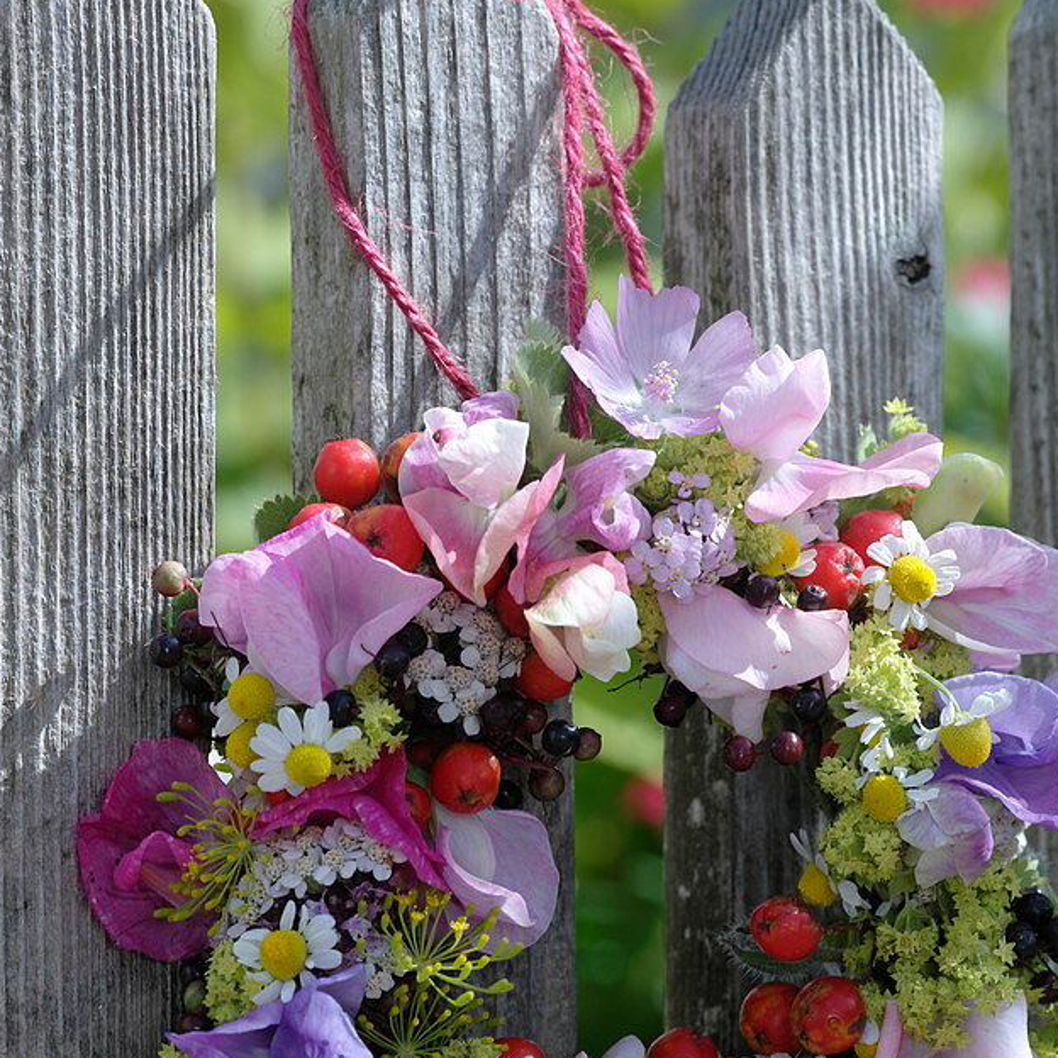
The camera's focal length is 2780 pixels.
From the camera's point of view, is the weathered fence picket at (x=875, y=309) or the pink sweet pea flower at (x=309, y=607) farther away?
Of the pink sweet pea flower at (x=309, y=607) and the weathered fence picket at (x=875, y=309), the one with the larger depth is the weathered fence picket.

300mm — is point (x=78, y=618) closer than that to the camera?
No

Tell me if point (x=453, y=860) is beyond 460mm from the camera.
Yes

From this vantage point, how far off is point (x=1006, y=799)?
From the lens, point (x=1006, y=799) is about 575mm away.

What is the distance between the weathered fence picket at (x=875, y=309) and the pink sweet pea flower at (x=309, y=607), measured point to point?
The real-world distance between the weathered fence picket at (x=875, y=309) and the pink sweet pea flower at (x=309, y=607) is approximately 166mm.

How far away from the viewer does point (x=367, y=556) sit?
Point (x=367, y=556) is at a depth of 558mm.

